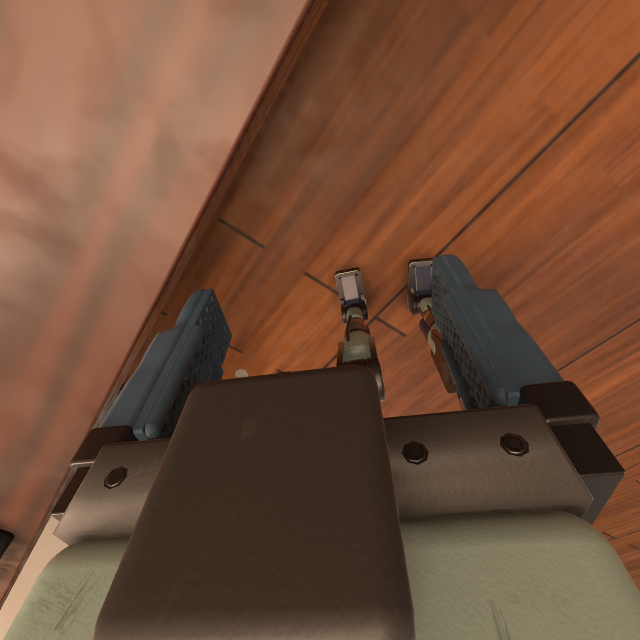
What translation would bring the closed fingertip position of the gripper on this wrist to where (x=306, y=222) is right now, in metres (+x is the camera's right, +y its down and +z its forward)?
(-0.036, -0.240, 0.733)

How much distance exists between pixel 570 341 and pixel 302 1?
4.297ft

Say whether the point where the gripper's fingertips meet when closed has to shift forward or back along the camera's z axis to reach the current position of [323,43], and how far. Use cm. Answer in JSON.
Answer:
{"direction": "forward", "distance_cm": 51.9}

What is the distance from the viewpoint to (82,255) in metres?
0.125

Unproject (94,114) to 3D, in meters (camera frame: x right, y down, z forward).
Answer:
(-0.064, -0.058, 0.099)

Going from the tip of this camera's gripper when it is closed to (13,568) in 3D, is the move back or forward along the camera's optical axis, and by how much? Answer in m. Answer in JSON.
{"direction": "forward", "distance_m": 0.151}

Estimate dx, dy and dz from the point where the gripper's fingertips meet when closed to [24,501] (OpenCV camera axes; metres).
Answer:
(-0.201, 0.132, 0.077)

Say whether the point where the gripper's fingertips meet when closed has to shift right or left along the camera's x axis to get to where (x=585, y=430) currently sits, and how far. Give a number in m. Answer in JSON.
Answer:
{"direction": "right", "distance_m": 0.055}

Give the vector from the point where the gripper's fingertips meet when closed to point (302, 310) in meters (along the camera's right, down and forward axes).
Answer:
(-0.055, -0.019, 0.896)

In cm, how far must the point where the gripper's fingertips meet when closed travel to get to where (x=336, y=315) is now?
90.6

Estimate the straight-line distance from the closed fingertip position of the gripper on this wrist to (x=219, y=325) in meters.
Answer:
0.048

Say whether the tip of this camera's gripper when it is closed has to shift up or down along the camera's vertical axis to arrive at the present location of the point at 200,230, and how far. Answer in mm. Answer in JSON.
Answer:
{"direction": "up", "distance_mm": 27}

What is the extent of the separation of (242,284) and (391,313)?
450 mm

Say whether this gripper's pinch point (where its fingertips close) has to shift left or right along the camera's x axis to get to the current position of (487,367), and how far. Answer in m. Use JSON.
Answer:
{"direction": "right", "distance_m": 0.043}

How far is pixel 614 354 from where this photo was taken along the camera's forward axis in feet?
3.739

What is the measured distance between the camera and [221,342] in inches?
6.11

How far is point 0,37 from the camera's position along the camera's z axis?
3.51 inches

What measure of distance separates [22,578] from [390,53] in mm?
2377

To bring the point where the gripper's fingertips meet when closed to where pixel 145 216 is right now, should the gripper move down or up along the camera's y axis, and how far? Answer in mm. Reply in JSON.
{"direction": "up", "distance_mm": 25}

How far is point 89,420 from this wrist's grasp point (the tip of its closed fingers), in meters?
0.139
